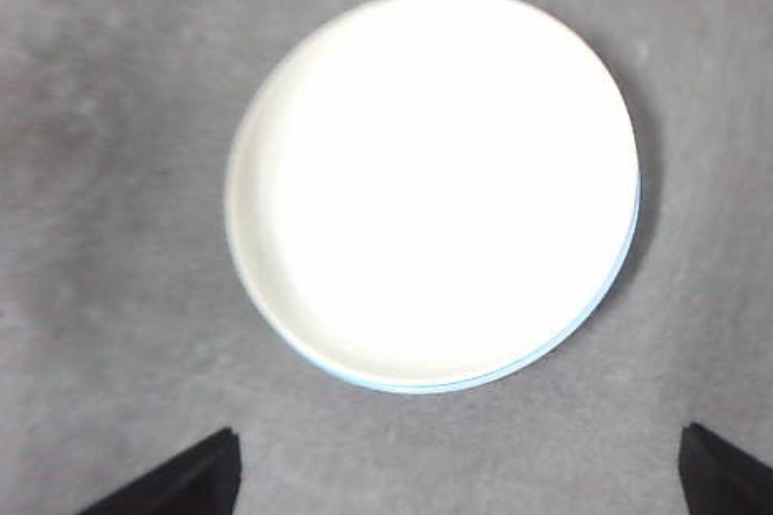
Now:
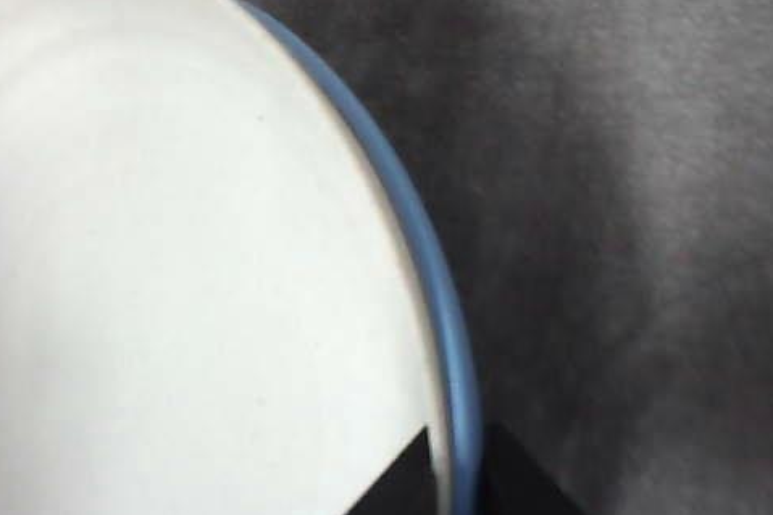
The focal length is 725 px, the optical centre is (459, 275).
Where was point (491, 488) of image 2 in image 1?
on the gripper
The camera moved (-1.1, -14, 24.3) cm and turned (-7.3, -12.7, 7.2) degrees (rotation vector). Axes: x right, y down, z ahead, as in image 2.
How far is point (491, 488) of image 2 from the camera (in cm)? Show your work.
In image 1: it moves with the camera, so can't triangulate
Estimated depth ~ 10.1 cm
